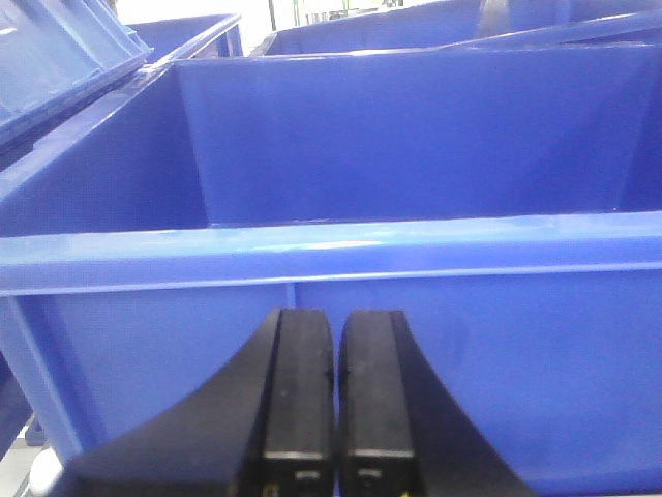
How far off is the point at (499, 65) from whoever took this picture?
48 cm
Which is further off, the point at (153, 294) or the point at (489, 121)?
the point at (489, 121)
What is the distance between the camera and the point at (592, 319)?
21 cm
